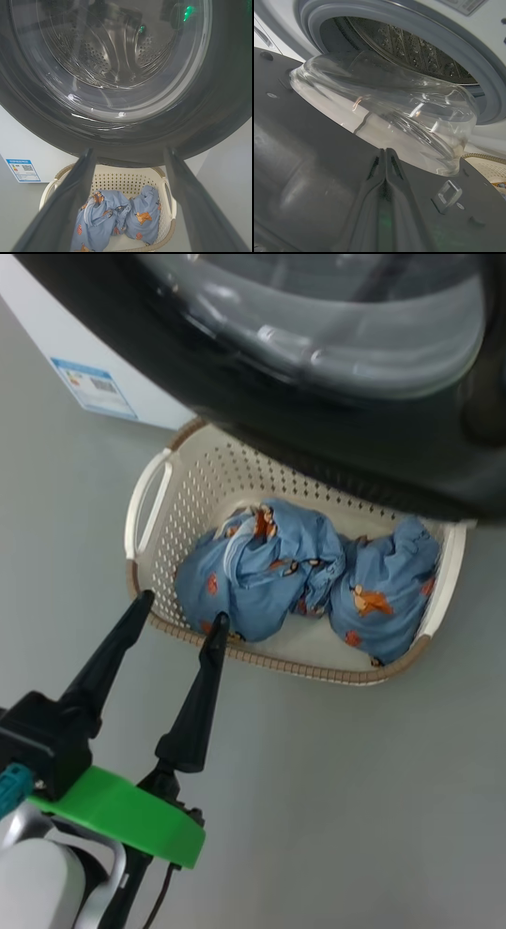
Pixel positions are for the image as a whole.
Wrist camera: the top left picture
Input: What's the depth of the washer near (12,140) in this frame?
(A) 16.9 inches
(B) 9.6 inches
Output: A
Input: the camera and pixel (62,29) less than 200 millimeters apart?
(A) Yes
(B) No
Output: B
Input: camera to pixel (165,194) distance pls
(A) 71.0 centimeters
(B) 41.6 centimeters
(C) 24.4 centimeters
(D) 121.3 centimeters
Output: B
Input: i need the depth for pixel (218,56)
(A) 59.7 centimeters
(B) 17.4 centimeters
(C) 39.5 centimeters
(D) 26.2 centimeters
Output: D
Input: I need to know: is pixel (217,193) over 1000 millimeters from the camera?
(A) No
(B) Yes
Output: A
